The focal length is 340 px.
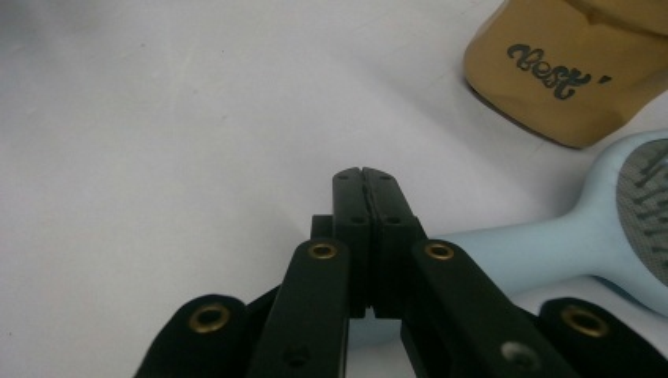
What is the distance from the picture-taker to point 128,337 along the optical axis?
0.109m

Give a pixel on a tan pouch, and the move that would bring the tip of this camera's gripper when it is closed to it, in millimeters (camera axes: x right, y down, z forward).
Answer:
(567, 71), offset (84, -53, 23)

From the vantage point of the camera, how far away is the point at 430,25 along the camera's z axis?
210 millimetres

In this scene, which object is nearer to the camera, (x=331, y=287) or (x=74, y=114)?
(x=331, y=287)

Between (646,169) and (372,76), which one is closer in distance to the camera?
(646,169)

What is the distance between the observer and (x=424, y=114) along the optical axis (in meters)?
0.169

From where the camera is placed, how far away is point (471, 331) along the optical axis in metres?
0.051

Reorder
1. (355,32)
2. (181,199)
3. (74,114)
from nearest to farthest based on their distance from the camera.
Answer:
(181,199), (74,114), (355,32)

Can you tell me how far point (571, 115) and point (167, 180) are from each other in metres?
0.173

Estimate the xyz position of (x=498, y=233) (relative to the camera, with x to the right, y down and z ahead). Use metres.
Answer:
(0.050, 0.014, 0.104)

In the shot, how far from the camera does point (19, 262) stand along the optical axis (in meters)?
0.120

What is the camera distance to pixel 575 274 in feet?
0.381

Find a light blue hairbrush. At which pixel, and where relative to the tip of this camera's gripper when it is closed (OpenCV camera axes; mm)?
[623, 213], offset (92, 2, 6)

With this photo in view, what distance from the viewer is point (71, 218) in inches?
5.12

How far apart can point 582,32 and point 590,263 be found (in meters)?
0.084

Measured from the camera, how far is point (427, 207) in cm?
14.1

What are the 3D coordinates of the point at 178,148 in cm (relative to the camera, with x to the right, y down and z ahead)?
(-6.8, -1.8, 15.0)

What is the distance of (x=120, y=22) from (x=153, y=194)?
0.404ft

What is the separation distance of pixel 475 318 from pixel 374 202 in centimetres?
4.0
